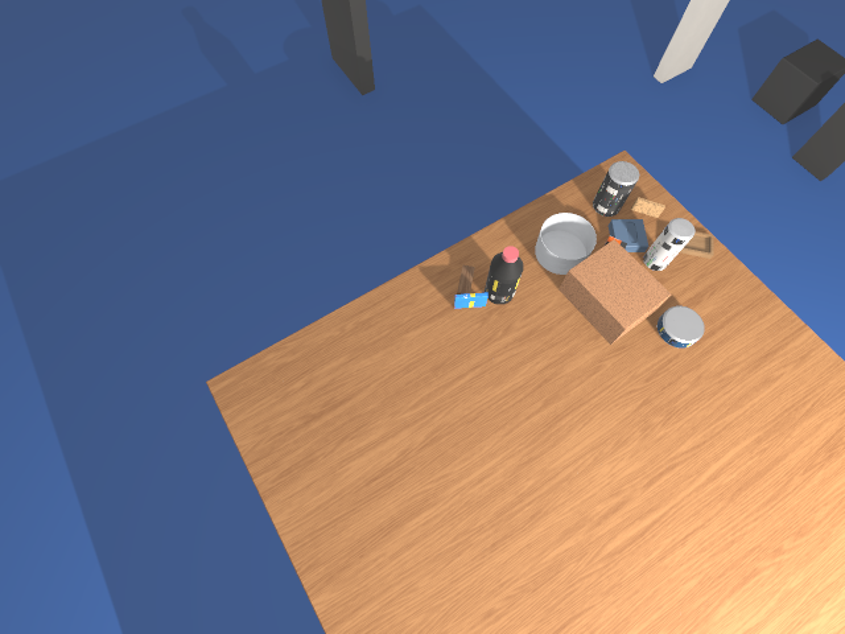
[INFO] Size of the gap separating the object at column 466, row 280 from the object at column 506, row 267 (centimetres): 3.0
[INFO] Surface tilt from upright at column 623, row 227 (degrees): 85
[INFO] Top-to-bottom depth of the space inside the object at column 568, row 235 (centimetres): 6.5
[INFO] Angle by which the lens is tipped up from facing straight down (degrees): 24
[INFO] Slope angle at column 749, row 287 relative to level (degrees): 0
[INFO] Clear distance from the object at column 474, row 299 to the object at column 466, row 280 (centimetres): 1.4
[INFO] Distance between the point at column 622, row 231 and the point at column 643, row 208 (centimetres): 9.4
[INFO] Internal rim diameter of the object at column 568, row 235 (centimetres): 11.8
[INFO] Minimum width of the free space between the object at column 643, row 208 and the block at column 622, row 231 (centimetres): 3.7
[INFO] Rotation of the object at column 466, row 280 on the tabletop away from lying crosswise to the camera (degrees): 78
